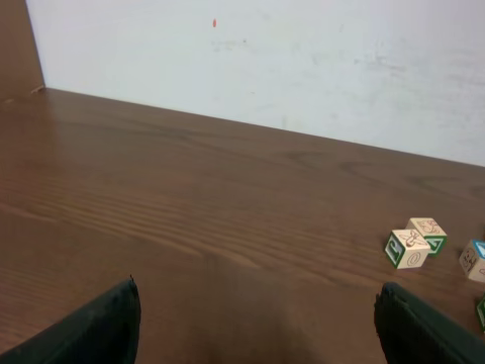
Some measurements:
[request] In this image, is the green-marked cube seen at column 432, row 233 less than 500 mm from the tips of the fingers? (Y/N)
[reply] Y
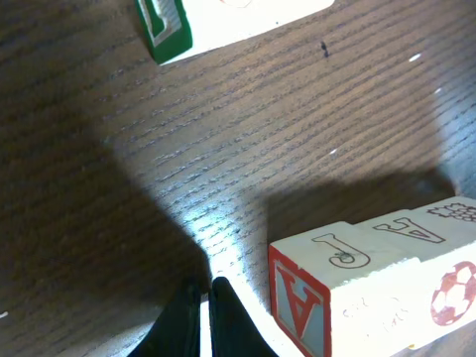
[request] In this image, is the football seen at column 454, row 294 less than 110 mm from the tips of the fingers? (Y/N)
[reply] Y
